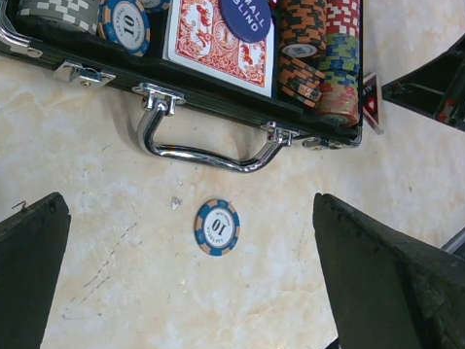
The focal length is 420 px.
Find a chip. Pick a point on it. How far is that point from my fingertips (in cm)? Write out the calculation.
Where the fingertips would meet: pixel (189, 204), depth ~ 14.9 cm
Chip: pixel (218, 220), depth ~ 30.0 cm
Ahead = object depth - fingertip depth = 30.0 - 14.9 = 15.1 cm
Right of the fingertips ~ 2.0 cm
Down from the fingertips ~ 3.1 cm
Straight-line distance = sqrt(ahead**2 + right**2 + down**2) = sqrt(15.1**2 + 2.0**2 + 3.1**2) = 15.5 cm
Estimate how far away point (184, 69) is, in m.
0.251
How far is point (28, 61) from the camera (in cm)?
22.0
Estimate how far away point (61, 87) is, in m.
0.245
